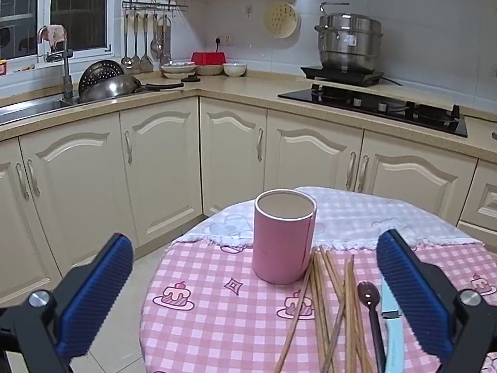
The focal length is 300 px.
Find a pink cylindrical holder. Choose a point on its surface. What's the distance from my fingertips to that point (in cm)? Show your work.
Where the fingertips would meet: at (253, 228), depth ≈ 13.1 cm
Pink cylindrical holder: at (284, 242), depth ≈ 35.3 cm
Forward = object depth − fingertip depth = 35.3 − 13.1 = 22.2 cm
Right of the fingertips ≈ 3.7 cm
Down from the fingertips ≈ 7.7 cm
Straight-line distance = √(forward² + right² + down²) = √(22.2² + 3.7² + 7.7²) = 23.8 cm
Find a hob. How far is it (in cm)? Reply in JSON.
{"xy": [377, 107], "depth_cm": 101.3}
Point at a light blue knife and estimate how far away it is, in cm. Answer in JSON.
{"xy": [390, 331], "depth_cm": 28.3}
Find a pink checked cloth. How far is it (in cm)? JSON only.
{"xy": [222, 335], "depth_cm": 29.3}
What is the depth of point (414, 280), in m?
0.08
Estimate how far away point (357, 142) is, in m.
0.98
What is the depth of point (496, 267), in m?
0.36
